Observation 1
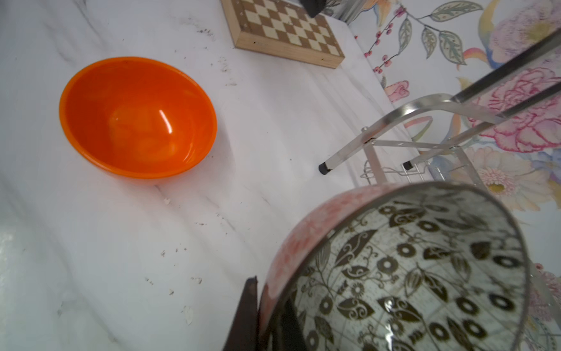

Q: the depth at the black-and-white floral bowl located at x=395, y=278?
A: 12.3 cm
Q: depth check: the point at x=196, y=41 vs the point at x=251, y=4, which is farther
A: the point at x=251, y=4
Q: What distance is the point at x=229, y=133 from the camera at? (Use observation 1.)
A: 26.7 cm
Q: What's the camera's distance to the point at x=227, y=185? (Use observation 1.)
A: 23.7 cm
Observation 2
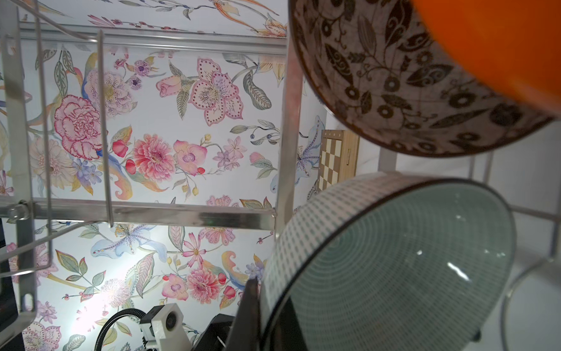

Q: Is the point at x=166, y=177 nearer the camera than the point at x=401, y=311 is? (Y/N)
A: N
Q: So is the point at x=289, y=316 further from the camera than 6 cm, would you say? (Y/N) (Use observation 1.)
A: Y
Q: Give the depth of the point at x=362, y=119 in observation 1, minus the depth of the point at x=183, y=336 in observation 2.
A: 13.7 cm
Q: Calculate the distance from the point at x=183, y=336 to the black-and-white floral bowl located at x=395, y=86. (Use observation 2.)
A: 38.4 cm
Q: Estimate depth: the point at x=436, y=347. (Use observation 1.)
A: 11.2 cm
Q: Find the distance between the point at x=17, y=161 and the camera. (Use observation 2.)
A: 12.6 cm
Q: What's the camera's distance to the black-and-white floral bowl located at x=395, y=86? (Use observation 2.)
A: 12.4 cm
